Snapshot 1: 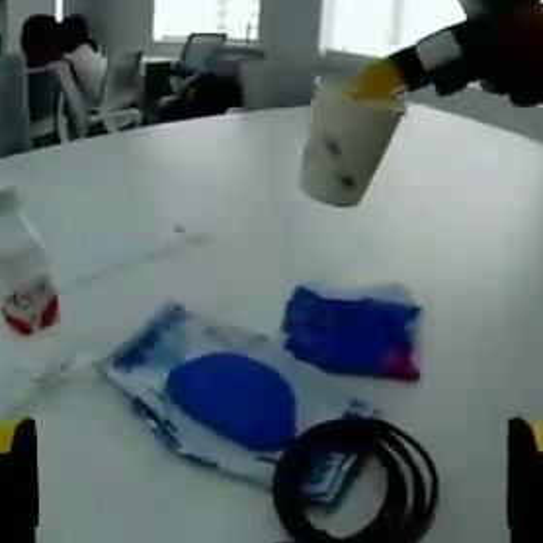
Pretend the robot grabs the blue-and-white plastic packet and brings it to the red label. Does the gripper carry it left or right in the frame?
left
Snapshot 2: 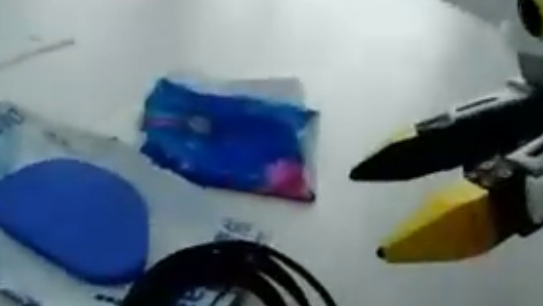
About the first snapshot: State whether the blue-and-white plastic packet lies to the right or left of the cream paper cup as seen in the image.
left
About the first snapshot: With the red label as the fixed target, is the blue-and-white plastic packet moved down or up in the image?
up
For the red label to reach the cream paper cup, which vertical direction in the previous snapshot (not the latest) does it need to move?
up
